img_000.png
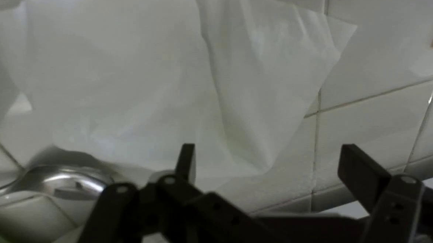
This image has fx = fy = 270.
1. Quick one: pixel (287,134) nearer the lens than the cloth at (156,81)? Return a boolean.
False
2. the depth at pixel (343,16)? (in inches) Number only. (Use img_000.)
6.8
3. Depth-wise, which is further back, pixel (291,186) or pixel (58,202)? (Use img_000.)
pixel (291,186)
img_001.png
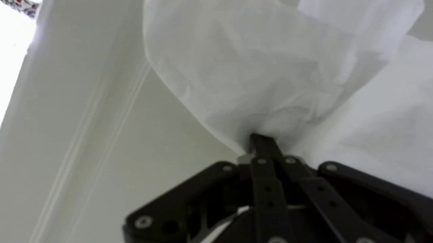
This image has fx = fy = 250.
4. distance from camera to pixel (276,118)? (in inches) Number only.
6.5
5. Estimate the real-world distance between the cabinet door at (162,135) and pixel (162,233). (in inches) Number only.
4.5
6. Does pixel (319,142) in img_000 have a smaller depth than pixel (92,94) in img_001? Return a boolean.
False
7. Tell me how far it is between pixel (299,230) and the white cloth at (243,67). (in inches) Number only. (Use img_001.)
4.3
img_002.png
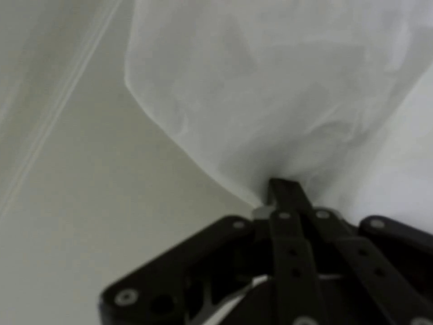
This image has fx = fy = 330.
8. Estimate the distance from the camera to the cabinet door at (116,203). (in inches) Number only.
7.2
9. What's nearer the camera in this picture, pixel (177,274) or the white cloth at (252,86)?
pixel (177,274)
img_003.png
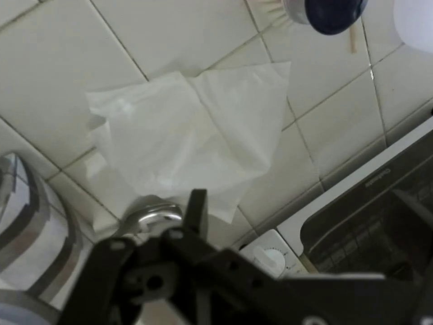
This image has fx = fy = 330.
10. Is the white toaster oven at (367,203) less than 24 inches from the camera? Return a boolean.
True
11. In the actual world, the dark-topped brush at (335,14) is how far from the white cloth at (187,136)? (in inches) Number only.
6.6
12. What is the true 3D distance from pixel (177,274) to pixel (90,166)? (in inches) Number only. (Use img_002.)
4.2
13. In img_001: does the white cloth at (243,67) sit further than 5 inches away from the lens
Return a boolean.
True
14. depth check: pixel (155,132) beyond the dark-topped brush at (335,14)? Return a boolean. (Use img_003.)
True
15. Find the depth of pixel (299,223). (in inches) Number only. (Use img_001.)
3.4
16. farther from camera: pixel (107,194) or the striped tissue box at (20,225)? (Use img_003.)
pixel (107,194)
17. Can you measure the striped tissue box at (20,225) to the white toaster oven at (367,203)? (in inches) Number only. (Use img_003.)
13.9
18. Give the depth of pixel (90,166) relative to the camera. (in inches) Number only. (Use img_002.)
7.0
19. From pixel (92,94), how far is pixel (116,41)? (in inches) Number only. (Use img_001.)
1.7
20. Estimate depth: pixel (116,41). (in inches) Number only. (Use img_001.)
6.9
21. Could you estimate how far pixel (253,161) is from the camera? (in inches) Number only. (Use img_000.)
9.3
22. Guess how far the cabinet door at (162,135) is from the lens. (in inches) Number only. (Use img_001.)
7.6
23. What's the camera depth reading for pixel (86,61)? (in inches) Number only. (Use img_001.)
7.1
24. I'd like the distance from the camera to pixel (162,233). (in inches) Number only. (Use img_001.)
3.3
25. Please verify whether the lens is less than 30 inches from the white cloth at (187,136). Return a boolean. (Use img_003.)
True
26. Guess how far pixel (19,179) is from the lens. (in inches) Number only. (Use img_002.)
7.0
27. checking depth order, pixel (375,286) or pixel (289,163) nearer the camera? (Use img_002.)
pixel (375,286)
